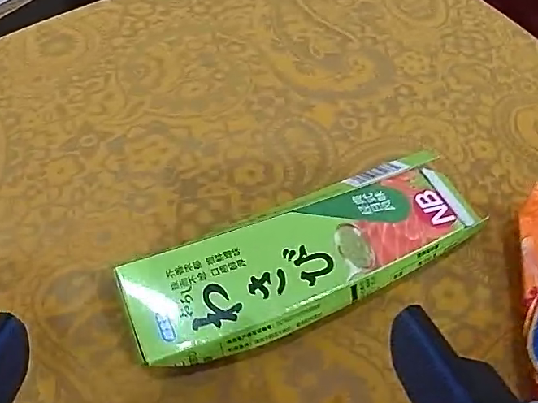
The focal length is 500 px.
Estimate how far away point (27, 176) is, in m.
0.27
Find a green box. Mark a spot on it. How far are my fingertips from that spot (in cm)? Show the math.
Where the fingertips would meet: at (205, 302), depth: about 13.1 cm
Green box: at (298, 259), depth: about 19.4 cm
Forward = object depth - fingertip depth = 19.4 - 13.1 = 6.3 cm
Right of the fingertips: about 3.7 cm
Down from the fingertips: about 0.0 cm
Distance = sqrt(forward^2 + right^2 + down^2) = sqrt(6.3^2 + 3.7^2 + 0.0^2) = 7.3 cm
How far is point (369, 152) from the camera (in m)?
0.26
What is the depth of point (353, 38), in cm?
33.3
